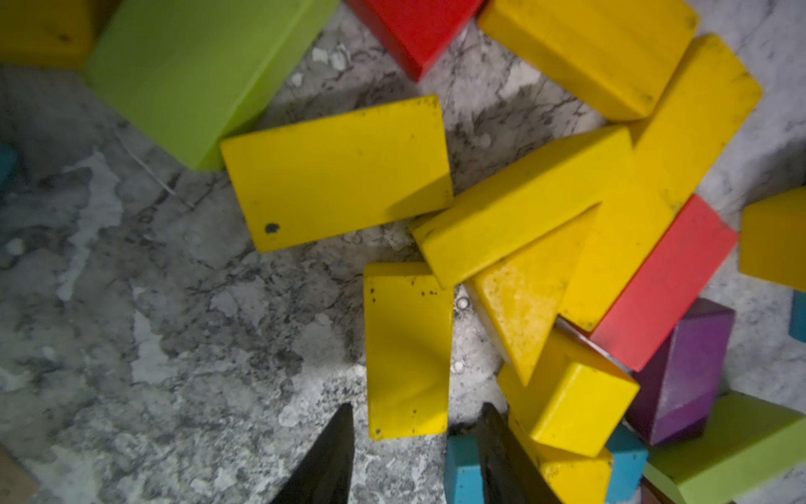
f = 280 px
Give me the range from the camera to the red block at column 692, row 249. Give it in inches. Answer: Approximately 3.9 inches.
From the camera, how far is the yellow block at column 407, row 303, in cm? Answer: The yellow block at column 407, row 303 sits about 9.0 centimetres away.
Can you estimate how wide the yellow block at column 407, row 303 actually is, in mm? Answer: That'd be about 28 millimetres.
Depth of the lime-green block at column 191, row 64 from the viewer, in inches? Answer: Estimated at 2.6 inches.
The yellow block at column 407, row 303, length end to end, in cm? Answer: Approximately 6.1 centimetres.
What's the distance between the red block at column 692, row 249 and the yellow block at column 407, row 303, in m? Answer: It's about 0.102 metres.
